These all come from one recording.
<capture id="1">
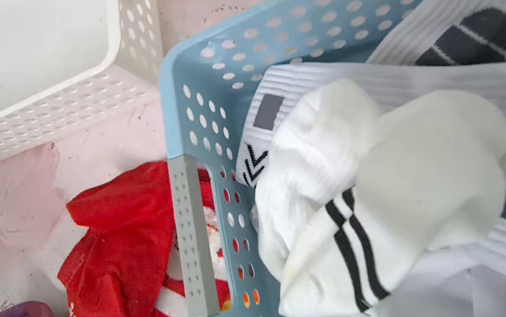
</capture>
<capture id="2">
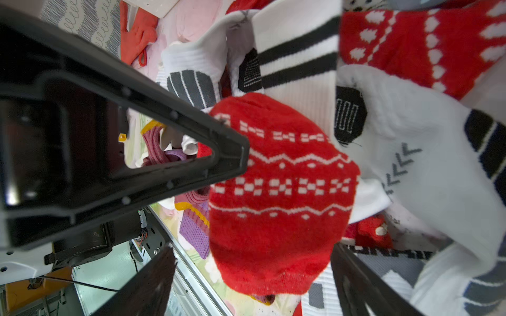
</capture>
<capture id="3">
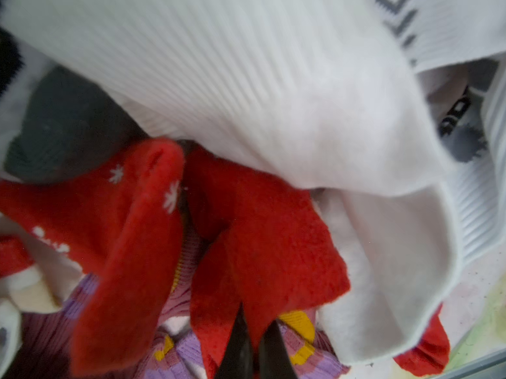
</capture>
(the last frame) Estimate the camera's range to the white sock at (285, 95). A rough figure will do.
47 millimetres.
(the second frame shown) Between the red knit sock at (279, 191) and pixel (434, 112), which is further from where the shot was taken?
Pixel (434, 112).
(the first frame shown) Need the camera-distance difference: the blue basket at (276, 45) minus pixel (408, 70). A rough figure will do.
32 millimetres.
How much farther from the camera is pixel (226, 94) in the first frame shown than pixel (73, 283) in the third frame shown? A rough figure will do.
161 millimetres.
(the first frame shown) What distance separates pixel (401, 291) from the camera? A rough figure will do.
222 millimetres.
